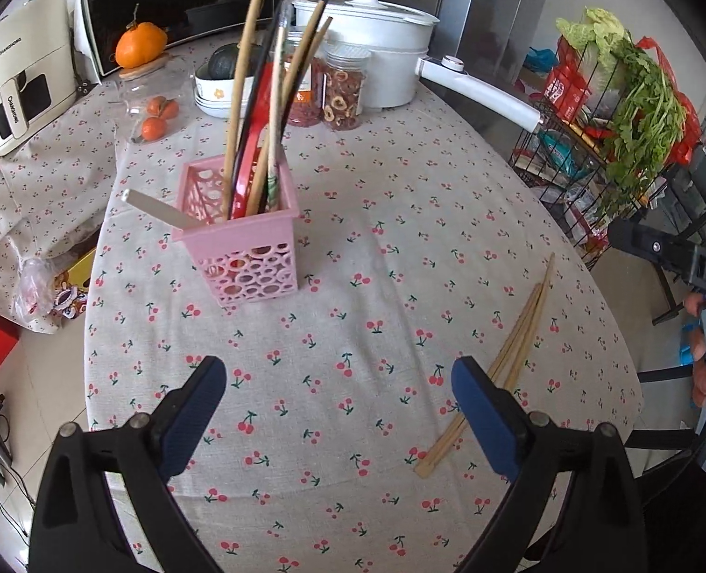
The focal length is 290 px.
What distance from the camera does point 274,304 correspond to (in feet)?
0.765

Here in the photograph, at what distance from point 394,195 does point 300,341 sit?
0.646 feet

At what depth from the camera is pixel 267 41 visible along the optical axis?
0.133 meters

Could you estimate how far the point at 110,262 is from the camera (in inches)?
8.76

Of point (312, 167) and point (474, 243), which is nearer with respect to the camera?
point (474, 243)

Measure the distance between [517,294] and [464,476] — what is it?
18.7 centimetres

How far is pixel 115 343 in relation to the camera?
7.45 inches

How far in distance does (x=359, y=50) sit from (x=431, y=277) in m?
0.305

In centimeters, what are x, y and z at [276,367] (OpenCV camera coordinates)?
(-5.8, 6.2, 20.8)

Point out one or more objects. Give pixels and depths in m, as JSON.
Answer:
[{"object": "loose chopsticks", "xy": [520, 350], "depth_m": 0.234}, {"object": "pink utensil holder", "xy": [243, 239], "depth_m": 0.162}, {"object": "cherry-print tablecloth", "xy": [350, 276], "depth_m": 0.255}]

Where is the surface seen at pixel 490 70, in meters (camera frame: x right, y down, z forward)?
(0.457, -0.687, 0.646)

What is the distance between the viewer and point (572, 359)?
23.0 cm

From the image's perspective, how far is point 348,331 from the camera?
0.228m

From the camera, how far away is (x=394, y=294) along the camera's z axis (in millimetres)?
252

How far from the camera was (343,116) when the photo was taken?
0.350m

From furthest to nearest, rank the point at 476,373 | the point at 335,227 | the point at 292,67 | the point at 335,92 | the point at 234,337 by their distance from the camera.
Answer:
the point at 335,92
the point at 335,227
the point at 234,337
the point at 292,67
the point at 476,373

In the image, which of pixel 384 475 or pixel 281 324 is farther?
pixel 281 324

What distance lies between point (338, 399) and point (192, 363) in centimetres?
11.9
